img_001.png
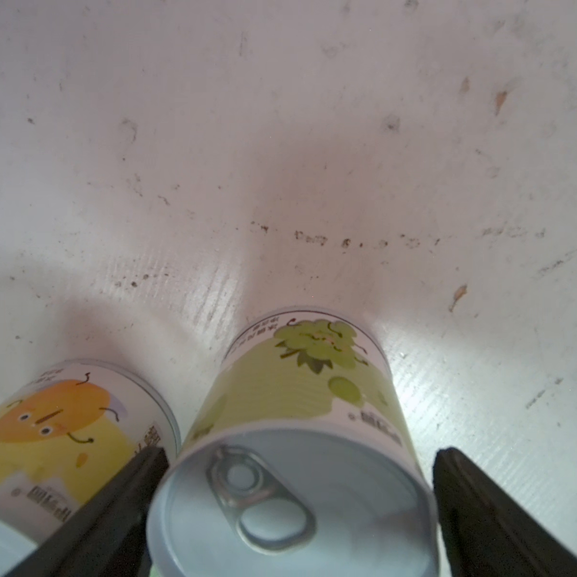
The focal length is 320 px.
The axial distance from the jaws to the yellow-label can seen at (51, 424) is 14 millimetres.
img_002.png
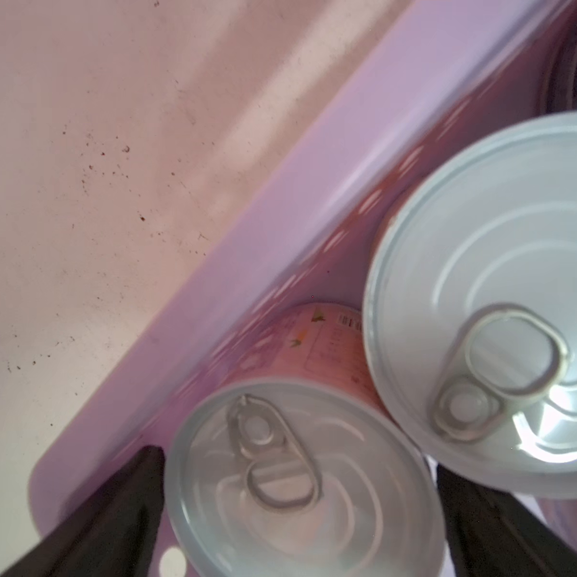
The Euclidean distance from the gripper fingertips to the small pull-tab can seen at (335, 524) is 17 millimetres.
